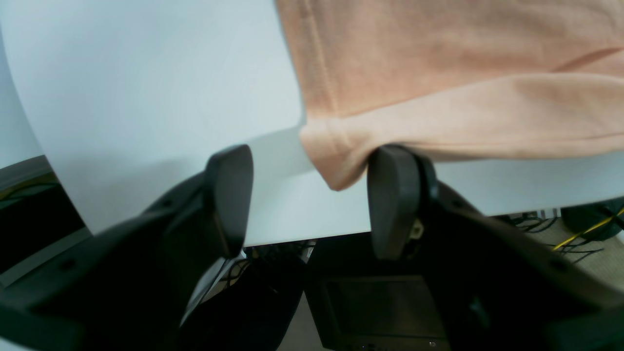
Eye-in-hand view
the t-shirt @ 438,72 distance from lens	13 cm.
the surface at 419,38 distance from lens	14 cm.
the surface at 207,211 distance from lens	8 cm.
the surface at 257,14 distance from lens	16 cm.
